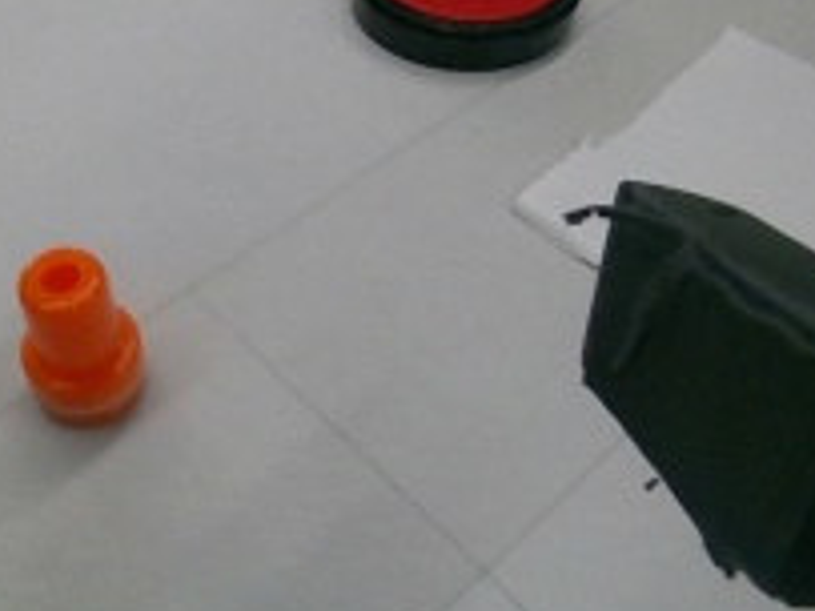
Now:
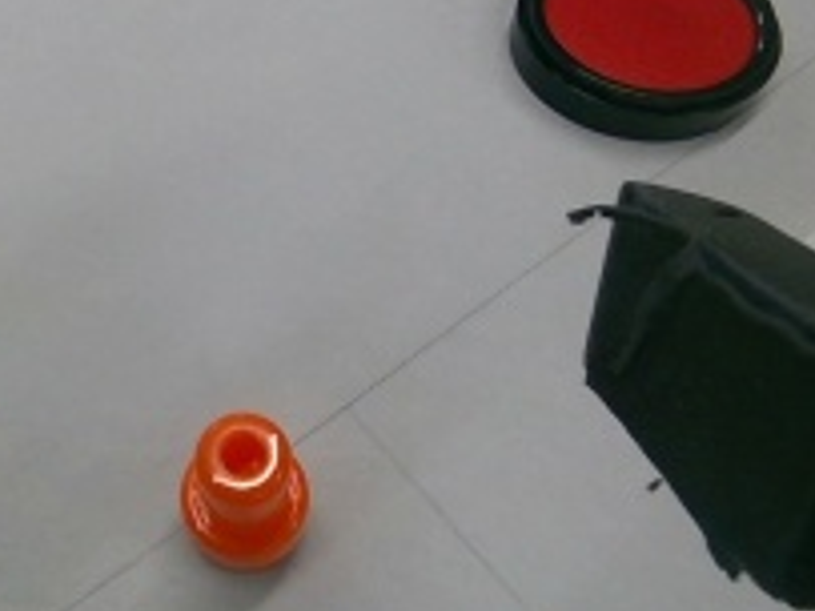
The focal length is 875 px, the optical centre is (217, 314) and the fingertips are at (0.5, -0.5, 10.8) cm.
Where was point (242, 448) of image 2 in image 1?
[61, 275]
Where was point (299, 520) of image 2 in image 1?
[132, 365]
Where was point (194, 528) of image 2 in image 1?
[32, 379]
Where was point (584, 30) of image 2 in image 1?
out of view
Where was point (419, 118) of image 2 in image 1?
[268, 63]
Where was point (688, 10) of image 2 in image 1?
out of view
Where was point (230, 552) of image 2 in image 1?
[63, 396]
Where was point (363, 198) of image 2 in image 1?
[215, 126]
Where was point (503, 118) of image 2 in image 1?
[343, 59]
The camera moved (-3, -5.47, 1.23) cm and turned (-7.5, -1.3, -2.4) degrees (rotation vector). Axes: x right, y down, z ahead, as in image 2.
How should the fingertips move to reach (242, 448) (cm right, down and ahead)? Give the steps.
Match in image 1: (61, 275)
Lens distortion: small
Corrected for the turn = (61, 275) rotated by (7.5, 1.3, 2.4) degrees = (83, 153)
Disparity in y = 153 - 448 = -295 px
Pixels from centre = 153 - 314 = -161 px
Depth = (focal length · move down - pixels from centre · move ahead) / disparity = (875 · (-5.47) - (-161) · 1.23) / (-295) = (-4786.25 - (-198.03)) / (-295) = -4588.22 / (-295) = 15.6 cm
Right of the camera = (x - centre x) · depth / focal length = (242 - 217) · 15.6 / 875 = 0.4 cm
Down from the camera = (y - centre y) · depth / focal length = (448 - 314) · 15.6 / 875 = 2.4 cm
Offset = (right, down, depth) - fingertips = (0.4, 2.4, 15.6) - (0.5, -0.5, 10.8) = (-0.1, 2.9, 4.8) cm
Between the fingers? no
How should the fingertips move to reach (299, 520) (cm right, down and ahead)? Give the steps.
Match in image 1: (132, 365)
Lens distortion: small
Corrected for the turn = (132, 365) rotated by (7.5, 1.3, 2.4) degrees = (152, 247)
Disparity in y = 247 - 520 = -273 px
Pixels from centre = 247 - 314 = -67 px
Depth = (focal length · move down - pixels from centre · move ahead) / disparity = (875 · (-5.47) - (-67) · 1.23) / (-273) = (-4786.25 - (-82.41)) / (-273) = -4703.84 / (-273) = 17.2 cm
Right of the camera = (x - centre x) · depth / focal length = (299 - 217) · 17.2 / 875 = 1.6 cm
Down from the camera = (y - centre y) · depth / focal length = (520 - 314) · 17.2 / 875 = 4.0 cm
Offset = (right, down, depth) - fingertips = (1.6, 4.0, 17.2) - (0.5, -0.5, 10.8) = (1.1, 4.5, 6.4) cm
Between the fingers? no
